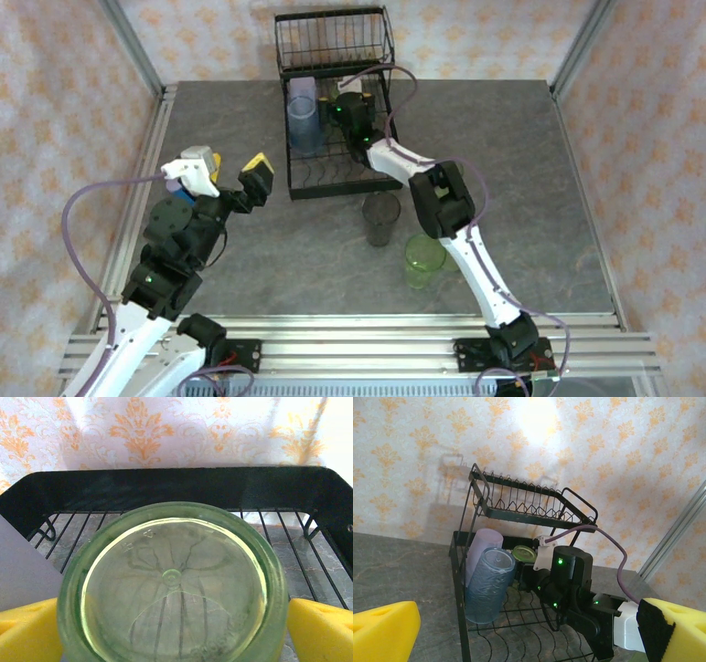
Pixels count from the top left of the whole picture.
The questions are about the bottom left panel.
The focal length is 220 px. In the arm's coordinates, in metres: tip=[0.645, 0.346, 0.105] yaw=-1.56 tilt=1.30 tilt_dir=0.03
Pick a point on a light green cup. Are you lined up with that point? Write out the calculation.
Light green cup: pixel (173, 584)
Going straight down, the gripper lands at: (179, 609)
Gap right in the picture ≈ 0.000 m
Gap up in the picture ≈ -0.003 m
Picture right, in the arm's axes = (cos(yaw), sin(yaw)) = (cos(-1.56), sin(-1.56)) = (0.011, -1.000)
Picture up, in the arm's axes = (-sin(yaw), cos(yaw)) = (1.000, 0.011)
Move = gap right × picture right + gap up × picture up = 0.000 × (0.011, -1.000) + (-0.003) × (1.000, 0.011) = (-0.003, 0.000) m
Goal = tip + move = (0.645, 0.346) + (-0.003, 0.000) = (0.642, 0.346) m
Distance to move = √((-0.003)² + 0.000²) = 0.003 m
Lined up (within 0.02 m)? 0.003 < 0.02, so yes
